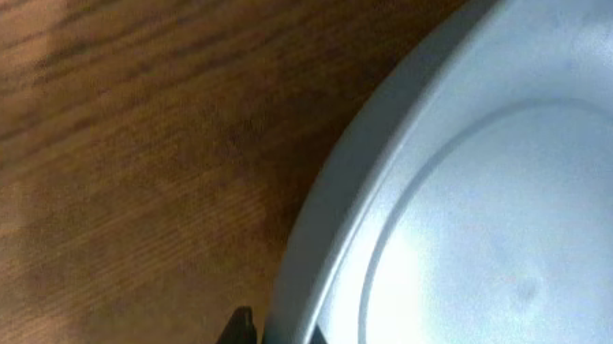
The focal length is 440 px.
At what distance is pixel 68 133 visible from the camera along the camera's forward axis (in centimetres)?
8.7

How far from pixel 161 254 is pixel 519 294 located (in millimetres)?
98

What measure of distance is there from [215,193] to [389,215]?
0.135 feet

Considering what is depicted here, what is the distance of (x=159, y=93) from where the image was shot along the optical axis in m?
0.093

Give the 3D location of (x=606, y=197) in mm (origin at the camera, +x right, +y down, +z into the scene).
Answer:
(83, 7, 132)

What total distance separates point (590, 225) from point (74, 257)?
0.136 metres

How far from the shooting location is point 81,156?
0.089 metres

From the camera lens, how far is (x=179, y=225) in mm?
100

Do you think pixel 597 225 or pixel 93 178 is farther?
pixel 597 225

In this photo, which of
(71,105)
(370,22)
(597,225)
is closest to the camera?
(71,105)

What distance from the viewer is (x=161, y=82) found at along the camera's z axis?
9.2 centimetres

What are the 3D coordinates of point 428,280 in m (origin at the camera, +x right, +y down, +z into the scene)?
(0.030, 0.027, 0.116)

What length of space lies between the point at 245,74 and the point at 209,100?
1.0 cm

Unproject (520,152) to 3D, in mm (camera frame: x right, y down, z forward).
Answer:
(53, -5, 116)

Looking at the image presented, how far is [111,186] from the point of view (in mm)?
92

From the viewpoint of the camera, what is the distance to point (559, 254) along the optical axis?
0.131 m

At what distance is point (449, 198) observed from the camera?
112mm

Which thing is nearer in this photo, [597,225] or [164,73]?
[164,73]

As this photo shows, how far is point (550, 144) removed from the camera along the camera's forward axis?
0.119 m

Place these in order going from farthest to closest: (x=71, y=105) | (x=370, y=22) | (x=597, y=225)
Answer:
1. (x=597, y=225)
2. (x=370, y=22)
3. (x=71, y=105)

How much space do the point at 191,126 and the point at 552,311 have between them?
0.116 m

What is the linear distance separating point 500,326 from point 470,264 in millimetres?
25

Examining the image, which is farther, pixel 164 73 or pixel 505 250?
pixel 505 250
